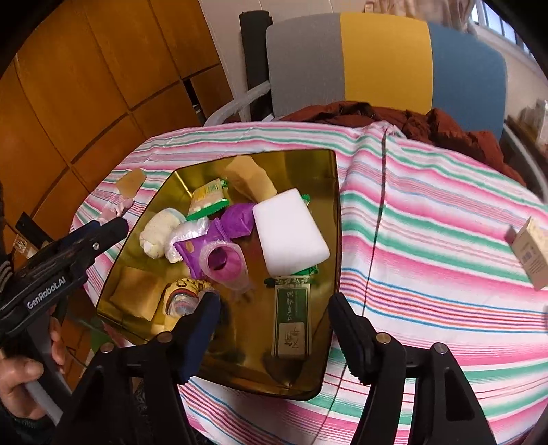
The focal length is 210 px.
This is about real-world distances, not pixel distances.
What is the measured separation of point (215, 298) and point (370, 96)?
0.898 m

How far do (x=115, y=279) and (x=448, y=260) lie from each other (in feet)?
1.369

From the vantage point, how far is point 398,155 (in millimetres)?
284

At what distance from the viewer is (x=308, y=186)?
28.1cm

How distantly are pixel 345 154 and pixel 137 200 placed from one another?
0.437 meters

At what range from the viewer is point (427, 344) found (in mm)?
137

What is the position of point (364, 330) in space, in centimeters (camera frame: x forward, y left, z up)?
(7.8, -3.9, -3.9)

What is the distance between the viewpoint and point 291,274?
18.6cm

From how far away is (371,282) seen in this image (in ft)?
0.614

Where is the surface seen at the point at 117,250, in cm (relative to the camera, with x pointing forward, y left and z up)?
(31.7, 28.9, -2.1)

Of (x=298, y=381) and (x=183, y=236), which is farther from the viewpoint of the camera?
(x=183, y=236)

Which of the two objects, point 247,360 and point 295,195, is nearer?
point 247,360

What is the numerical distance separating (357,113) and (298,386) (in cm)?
65.8

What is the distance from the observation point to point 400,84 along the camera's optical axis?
523mm

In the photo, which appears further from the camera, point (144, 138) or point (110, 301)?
point (144, 138)

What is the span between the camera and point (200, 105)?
1.009 metres

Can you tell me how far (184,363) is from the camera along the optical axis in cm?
6.5
